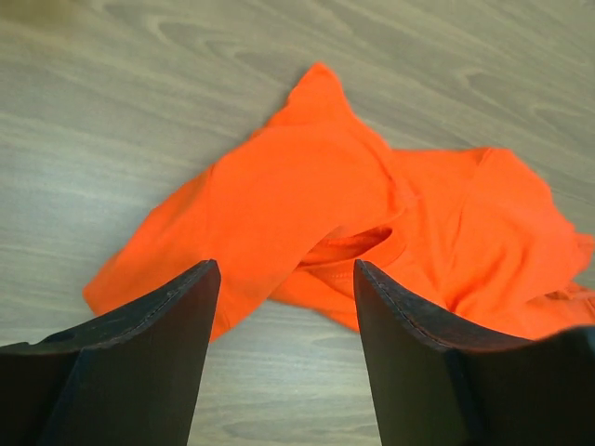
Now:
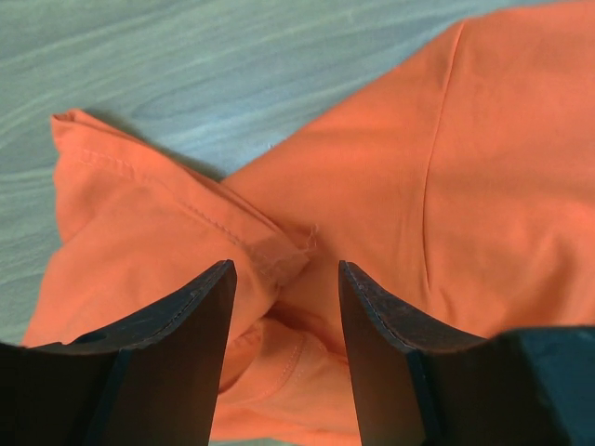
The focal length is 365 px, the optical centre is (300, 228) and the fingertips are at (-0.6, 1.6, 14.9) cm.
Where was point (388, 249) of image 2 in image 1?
[444, 219]
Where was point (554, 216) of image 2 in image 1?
[503, 233]
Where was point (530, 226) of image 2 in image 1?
[495, 234]
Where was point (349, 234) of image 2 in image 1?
[431, 203]
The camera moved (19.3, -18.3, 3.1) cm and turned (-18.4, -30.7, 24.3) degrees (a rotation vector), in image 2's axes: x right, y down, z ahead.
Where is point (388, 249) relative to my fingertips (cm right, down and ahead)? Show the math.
Match in image 1: (444, 219)
Lens distortion: small
With the camera's turn undone = (444, 219) rotated by (18.4, 30.7, -24.3) degrees = (742, -105)
Shift in x = 742 - 388 = 354 px
Pixels from centre = 742 - 300 = 442 px
Depth = (focal length * move right - pixels from centre * move ahead) / shift = (365 * 19.3 - 442 * 3.1) / 354 = (7044.5 - 1370.2) / 354 = 5674.3 / 354 = 16.0 cm
Right of the camera = (x - centre x) * depth / focal length = (388 - 300) * 16.0 / 365 = 3.9 cm
Down from the camera = (y - centre y) * depth / focal length = (249 - 228) * 16.0 / 365 = 0.9 cm
From the fingertips = (right, down, depth) - fingertips = (3.9, 0.9, 16.0) - (-0.6, 1.6, 14.9) = (4.5, -0.7, 1.1) cm
Between the fingers? maybe
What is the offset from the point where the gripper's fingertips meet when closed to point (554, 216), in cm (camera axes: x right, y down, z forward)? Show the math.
Match in image 1: (503, 233)
Lens distortion: small
With the camera's turn undone = (503, 233) rotated by (18.4, 30.7, -24.3) degrees = (916, -170)
Shift in y = -170 - 216 = -386 px
Pixels from centre = -170 - 228 = -398 px
Depth = (focal length * move down - pixels from centre * move ahead) / shift = (365 * (-18.3) - (-398) * 3.1) / (-386) = (-6679.5 - (-1233.8)) / (-386) = -5445.7 / (-386) = 14.1 cm
Right of the camera: about 10.0 cm
Down from the camera: about -0.5 cm
From the fingertips = (right, down, depth) - fingertips = (10.0, -0.5, 14.1) - (-0.6, 1.6, 14.9) = (10.6, -2.1, -0.8) cm
Between the fingers? no
